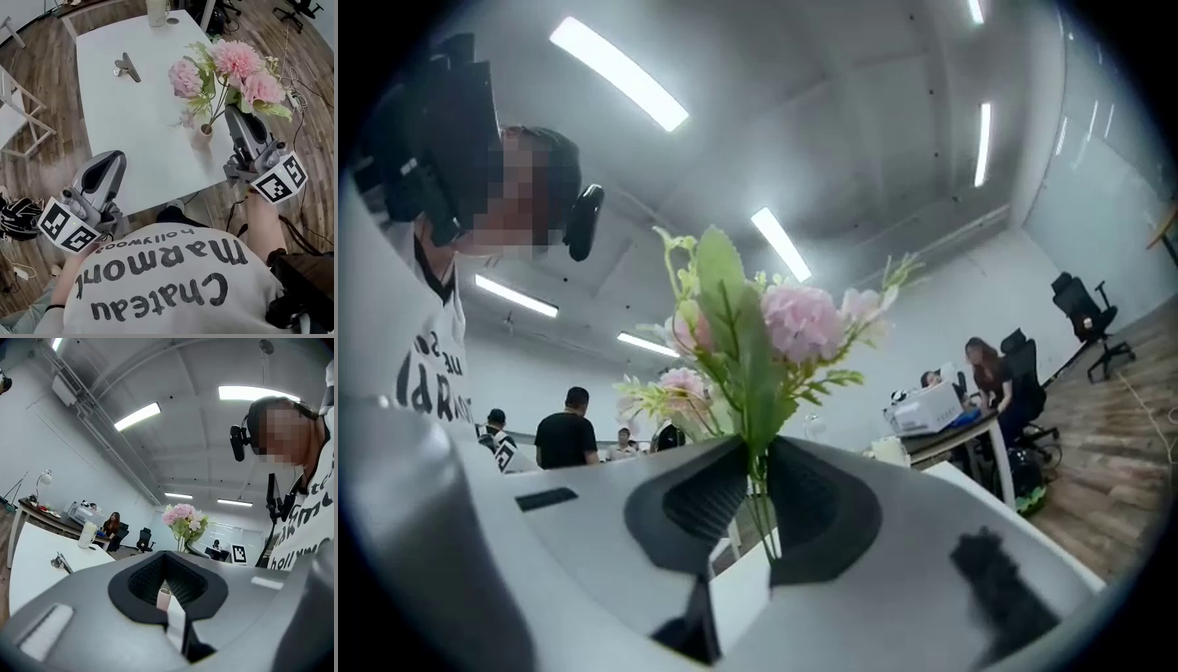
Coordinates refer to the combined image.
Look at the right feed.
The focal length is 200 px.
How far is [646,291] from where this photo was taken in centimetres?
278.1

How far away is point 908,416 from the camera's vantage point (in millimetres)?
1003

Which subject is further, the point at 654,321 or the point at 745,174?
the point at 654,321

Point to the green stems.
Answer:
(759, 506)

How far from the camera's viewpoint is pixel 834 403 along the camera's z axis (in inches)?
113.72

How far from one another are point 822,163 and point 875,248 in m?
1.85

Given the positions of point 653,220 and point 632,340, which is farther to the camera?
point 632,340

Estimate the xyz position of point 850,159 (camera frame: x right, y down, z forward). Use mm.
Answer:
(1169, -2315, 1984)

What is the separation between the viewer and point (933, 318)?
2.48 meters

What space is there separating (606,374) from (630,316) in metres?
1.41

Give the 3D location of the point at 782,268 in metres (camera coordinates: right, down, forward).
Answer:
(0.347, -1.142, 3.338)

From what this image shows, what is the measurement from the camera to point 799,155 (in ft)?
6.18

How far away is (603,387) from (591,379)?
0.929 feet

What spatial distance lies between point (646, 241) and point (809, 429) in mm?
2720

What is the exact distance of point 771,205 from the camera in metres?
2.38

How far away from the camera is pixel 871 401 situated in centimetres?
261.6

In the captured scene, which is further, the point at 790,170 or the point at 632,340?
the point at 632,340

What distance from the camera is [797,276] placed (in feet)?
8.03
